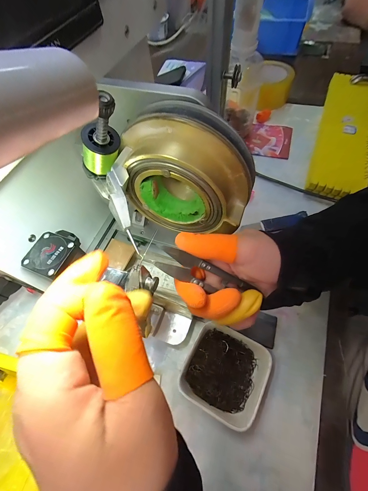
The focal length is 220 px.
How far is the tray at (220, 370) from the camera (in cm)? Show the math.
Opposite edges: (247, 337), (208, 414)
Actual size ~ 9.3 cm
Size in pixels = sqrt((247 - 208)**2 + (414 - 337)**2) = 86 px
Distance = focal length * actual size / size in pixels = 220 * 9.3 / 86 = 23.8 cm
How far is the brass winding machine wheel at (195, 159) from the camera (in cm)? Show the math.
Opposite edges: (124, 165), (254, 165)
Actual size ~ 10.9 cm
Size in pixels = 254 - 124 = 130 px
Distance = focal length * actual size / size in pixels = 220 * 10.9 / 130 = 18.4 cm
